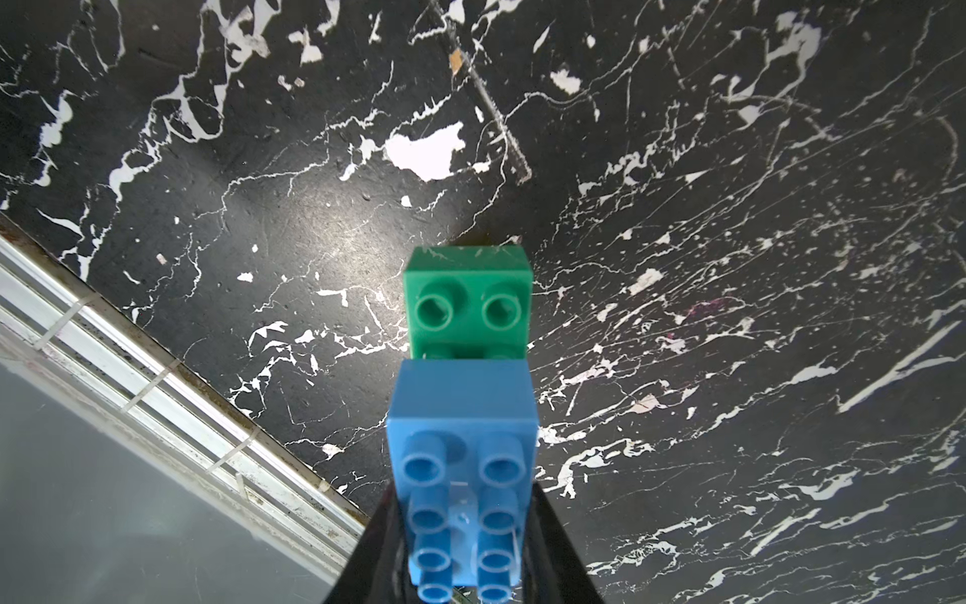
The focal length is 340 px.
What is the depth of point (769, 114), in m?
0.165
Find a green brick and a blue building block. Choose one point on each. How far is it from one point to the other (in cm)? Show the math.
Green brick: at (468, 288), depth ≈ 8.5 cm
Blue building block: at (461, 422), depth ≈ 7.0 cm
Difference in the image plane ≈ 2.7 cm
Depth difference = 8.5 - 7.0 = 1.5 cm
Total distance = √(difference in the image plane² + depth difference²) = √(2.7² + 1.5²) = 3.1 cm
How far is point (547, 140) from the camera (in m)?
0.171
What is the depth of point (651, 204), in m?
0.184
